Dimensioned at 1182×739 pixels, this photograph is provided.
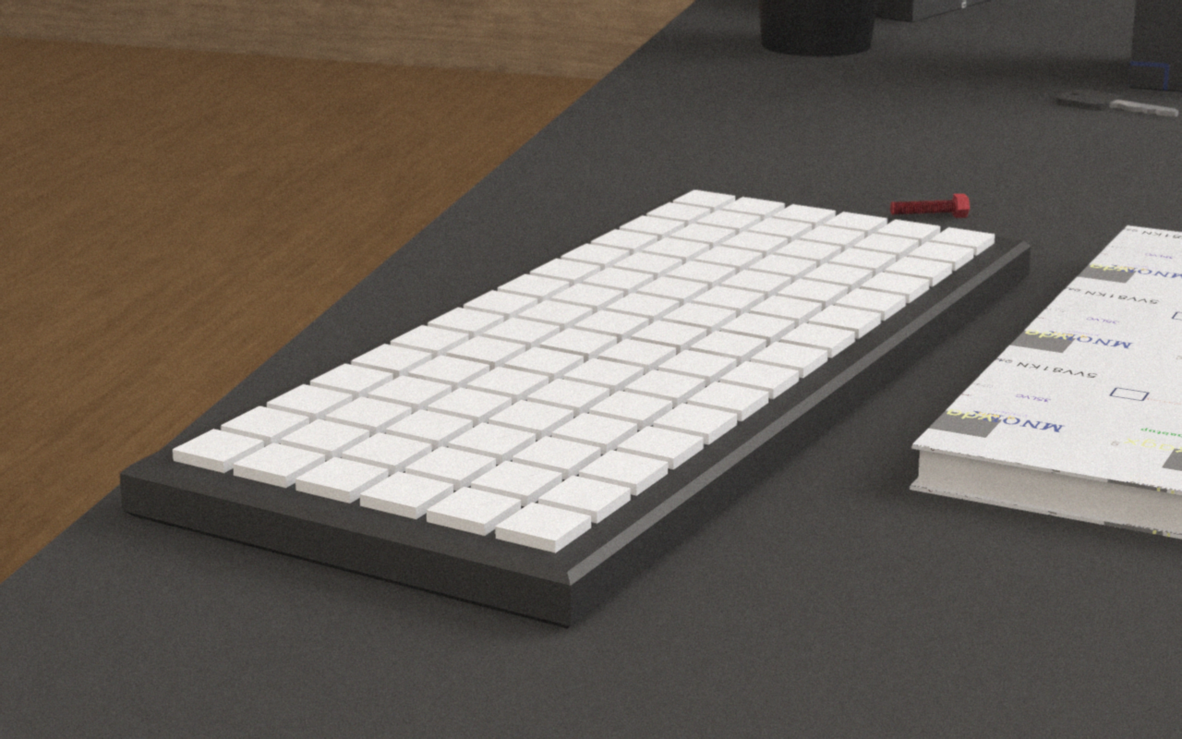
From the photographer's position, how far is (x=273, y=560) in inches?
21.15

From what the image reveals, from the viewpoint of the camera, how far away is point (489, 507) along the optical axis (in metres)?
0.524

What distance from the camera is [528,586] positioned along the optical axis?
50.2 cm

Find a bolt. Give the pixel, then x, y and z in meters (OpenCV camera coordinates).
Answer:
[934, 206], at (0.125, -0.059, 0.814)

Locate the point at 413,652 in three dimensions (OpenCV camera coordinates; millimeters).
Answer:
(-39, 62, 492)

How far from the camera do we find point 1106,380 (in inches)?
24.36

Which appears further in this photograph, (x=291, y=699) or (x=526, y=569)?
(x=526, y=569)

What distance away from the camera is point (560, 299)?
672 millimetres

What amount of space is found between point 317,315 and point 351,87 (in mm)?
1391

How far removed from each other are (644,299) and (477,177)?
3.034m

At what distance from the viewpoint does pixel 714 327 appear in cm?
65.0

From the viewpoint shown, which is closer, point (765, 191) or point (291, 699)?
point (291, 699)

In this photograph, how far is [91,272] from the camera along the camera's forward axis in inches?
125.89

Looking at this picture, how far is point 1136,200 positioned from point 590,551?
401 mm

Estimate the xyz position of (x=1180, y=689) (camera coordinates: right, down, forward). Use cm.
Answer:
(12.5, 6.8, 47.5)

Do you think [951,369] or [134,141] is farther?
[134,141]

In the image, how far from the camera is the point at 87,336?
293.1 centimetres

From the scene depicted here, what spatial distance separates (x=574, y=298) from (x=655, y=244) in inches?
2.46
